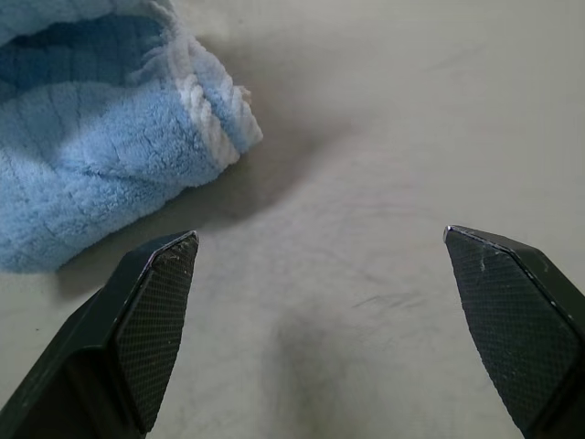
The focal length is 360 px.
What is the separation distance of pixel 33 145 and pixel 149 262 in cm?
8.6

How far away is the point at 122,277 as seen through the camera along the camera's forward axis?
6.9 centimetres

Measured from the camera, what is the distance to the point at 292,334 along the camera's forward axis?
135 mm

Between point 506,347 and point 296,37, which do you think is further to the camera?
point 296,37

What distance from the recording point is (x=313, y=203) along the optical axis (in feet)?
0.543

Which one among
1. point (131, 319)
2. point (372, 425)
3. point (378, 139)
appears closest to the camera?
point (131, 319)

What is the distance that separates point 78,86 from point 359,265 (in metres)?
0.126

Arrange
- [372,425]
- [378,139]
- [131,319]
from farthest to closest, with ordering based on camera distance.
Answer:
[378,139]
[372,425]
[131,319]

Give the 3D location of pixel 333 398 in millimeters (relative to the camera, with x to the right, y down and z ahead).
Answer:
(16, 61, 123)

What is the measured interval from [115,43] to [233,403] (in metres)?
0.137

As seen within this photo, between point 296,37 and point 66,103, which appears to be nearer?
point 66,103

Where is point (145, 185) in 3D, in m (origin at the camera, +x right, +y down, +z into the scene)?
(-0.052, -0.013, 0.131)

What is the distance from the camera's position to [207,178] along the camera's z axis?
141 mm

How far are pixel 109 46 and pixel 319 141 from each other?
10.1 cm

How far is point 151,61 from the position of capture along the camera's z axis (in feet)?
0.427

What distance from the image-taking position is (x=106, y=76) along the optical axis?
131 mm

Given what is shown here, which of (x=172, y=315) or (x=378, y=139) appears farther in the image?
(x=378, y=139)

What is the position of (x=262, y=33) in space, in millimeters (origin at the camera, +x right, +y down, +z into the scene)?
(-17, -126, 243)

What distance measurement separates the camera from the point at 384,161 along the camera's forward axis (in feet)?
0.579

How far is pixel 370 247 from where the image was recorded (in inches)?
6.03

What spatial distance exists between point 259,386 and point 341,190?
9.1 cm

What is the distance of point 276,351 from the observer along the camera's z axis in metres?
0.132
